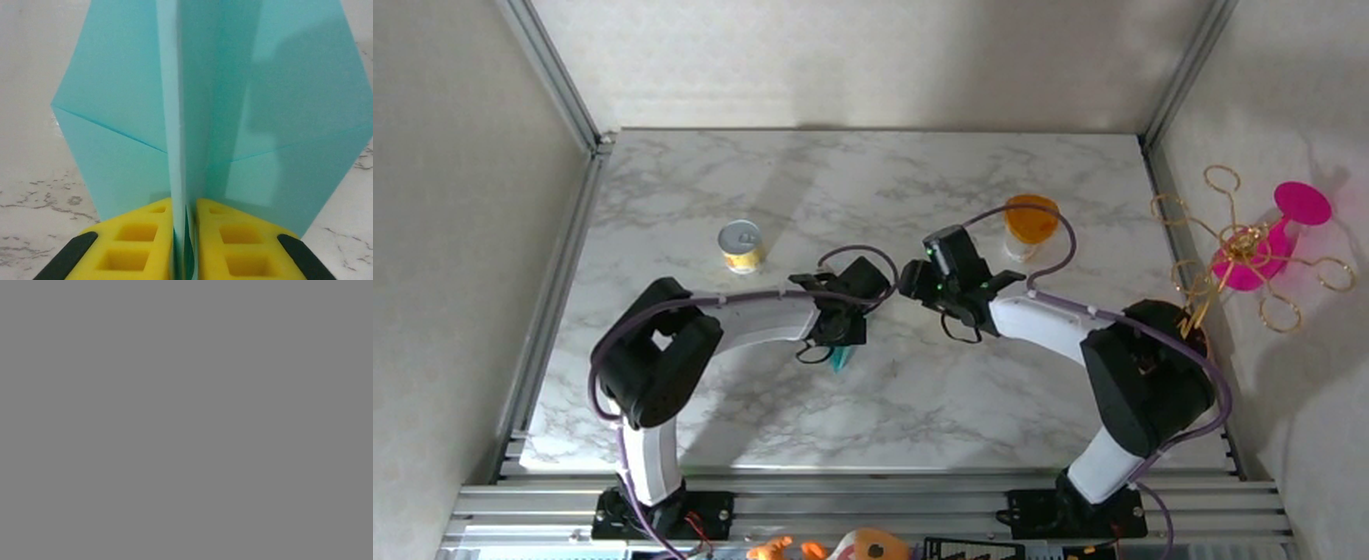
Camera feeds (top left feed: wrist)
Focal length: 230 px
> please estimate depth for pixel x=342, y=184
Approximately 3.6 inches.
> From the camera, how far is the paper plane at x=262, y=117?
Approximately 3.5 inches.
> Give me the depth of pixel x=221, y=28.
Approximately 3.4 inches.
